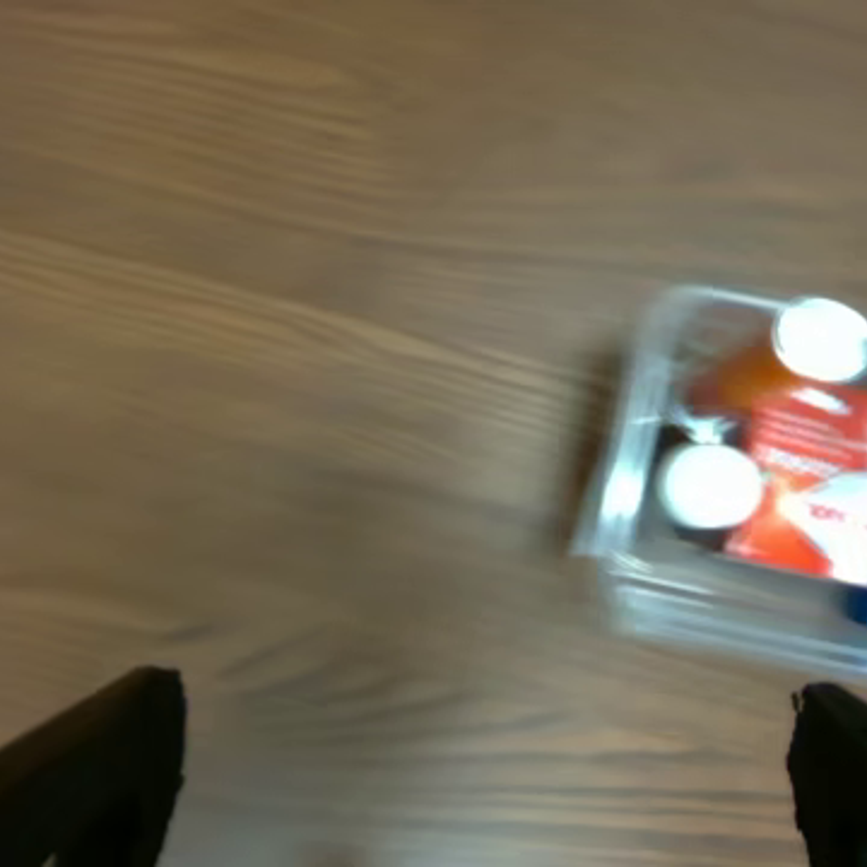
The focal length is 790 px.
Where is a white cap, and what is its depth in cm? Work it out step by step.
Pixel: (709, 473)
Opposite edges: (658, 486), (762, 486)
Size in the image = 762 - 658 = 104 px
Physical size ≈ 3.7 cm
Distance from the camera = focal length × physical size / size in the image = 790 × 3.7 / 104 = 28.1 cm
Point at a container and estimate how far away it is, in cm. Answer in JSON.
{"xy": [687, 598], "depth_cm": 38.2}
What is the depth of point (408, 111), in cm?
39.2
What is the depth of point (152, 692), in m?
0.087
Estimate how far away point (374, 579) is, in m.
0.379
